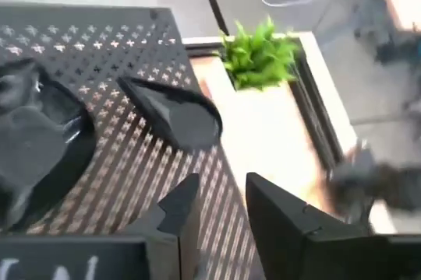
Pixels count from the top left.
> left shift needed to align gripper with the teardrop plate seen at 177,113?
Yes.
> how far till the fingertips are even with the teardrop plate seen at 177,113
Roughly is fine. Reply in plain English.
About 4 inches, forward only.
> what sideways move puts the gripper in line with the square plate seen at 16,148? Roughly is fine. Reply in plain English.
Roughly 5 inches to the left for the square plate seen at 16,148.
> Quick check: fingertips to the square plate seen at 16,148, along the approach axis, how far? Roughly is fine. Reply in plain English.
The square plate seen at 16,148 is 2 inches ahead.
